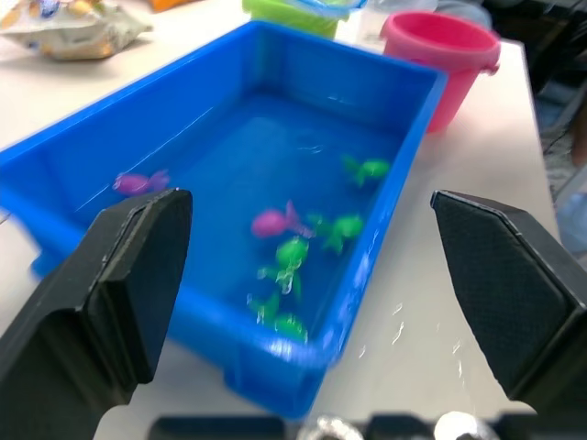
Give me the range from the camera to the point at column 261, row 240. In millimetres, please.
245 millimeters
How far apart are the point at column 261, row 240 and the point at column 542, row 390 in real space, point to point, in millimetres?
193 millimeters
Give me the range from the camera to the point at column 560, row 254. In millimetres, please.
62 millimeters
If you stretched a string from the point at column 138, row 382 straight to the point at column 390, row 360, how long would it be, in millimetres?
173 millimeters
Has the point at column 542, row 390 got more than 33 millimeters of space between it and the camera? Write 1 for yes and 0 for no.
1
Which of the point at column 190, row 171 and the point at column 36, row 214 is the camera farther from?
the point at column 190, row 171
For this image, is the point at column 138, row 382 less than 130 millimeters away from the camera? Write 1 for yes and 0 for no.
1
